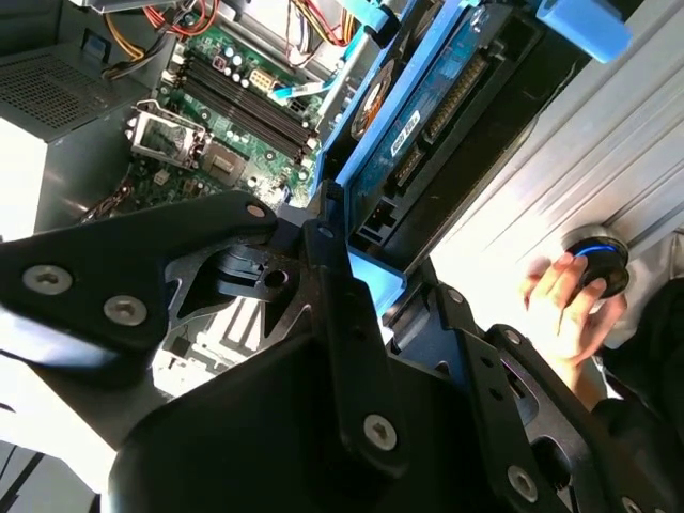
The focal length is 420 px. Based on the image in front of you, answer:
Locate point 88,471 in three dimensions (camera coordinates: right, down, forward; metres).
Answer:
(-0.037, 0.032, 0.061)

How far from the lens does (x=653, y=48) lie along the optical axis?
352 millimetres

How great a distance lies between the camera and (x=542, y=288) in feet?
1.461

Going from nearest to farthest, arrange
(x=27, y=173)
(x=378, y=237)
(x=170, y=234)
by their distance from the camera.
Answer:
(x=170, y=234) → (x=378, y=237) → (x=27, y=173)

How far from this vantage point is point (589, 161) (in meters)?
0.412

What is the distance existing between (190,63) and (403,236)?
0.343 m

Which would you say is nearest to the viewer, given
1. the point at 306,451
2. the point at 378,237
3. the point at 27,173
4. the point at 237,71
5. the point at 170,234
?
the point at 306,451

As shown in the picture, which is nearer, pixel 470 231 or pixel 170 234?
pixel 170 234

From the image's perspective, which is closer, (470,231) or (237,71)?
(237,71)

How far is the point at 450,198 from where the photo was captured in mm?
121

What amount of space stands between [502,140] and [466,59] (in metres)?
0.023

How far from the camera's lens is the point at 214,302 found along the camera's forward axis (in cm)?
11.2

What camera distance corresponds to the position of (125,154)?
446mm

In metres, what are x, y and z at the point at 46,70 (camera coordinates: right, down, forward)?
(-0.253, -0.158, 0.360)

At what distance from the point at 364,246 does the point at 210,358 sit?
1.140 ft

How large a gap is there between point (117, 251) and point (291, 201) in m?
0.391

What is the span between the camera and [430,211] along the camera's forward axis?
0.125m

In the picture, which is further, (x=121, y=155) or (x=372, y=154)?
(x=121, y=155)

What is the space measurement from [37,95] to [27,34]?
8.2 centimetres

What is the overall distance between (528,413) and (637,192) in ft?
1.372

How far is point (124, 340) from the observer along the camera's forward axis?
2.46 inches

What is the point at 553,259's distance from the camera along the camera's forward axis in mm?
478

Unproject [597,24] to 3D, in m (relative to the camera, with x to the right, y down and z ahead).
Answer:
(0.055, -0.049, 0.089)
